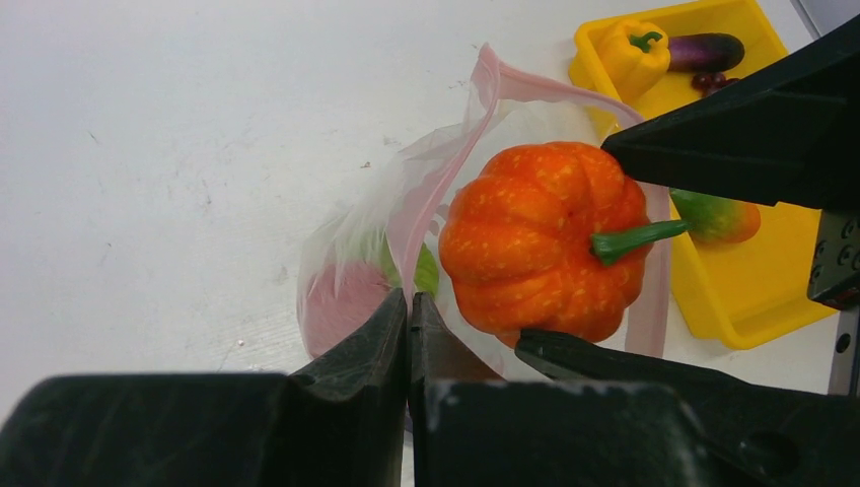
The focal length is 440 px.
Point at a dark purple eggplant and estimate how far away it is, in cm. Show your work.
Location: (709, 53)
Edge pixels: (706, 33), (706, 71)
Span in pixels = 71 − 33 = 38 px
True span ≈ 4.3 cm
Distance from the camera = focal length × true span / span in pixels = 440 × 4.3 / 38 = 49.8 cm
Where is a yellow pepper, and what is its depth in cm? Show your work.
Location: (634, 56)
Edge pixels: (607, 71), (667, 39)
Span in pixels = √((667 − 607)² + (71 − 39)²) = 68 px
True span ≈ 7.1 cm
Distance from the camera = focal length × true span / span in pixels = 440 × 7.1 / 68 = 45.9 cm
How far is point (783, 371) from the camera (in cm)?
46.0
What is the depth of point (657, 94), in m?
0.54
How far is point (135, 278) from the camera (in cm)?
40.2
